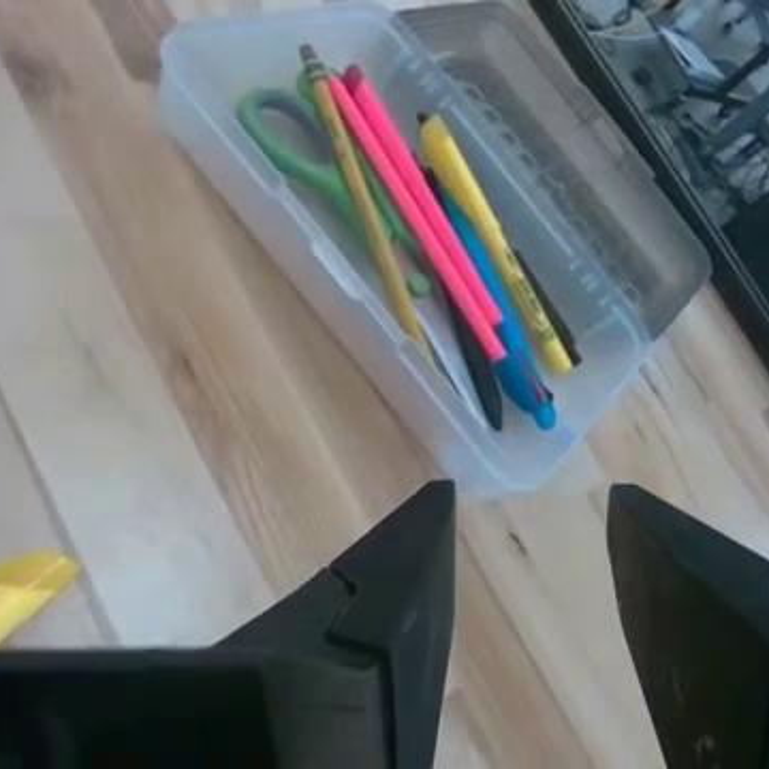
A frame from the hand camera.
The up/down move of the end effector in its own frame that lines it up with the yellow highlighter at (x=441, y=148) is 0.048 m up.
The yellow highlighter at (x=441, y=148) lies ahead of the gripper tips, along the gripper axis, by 0.245 m.
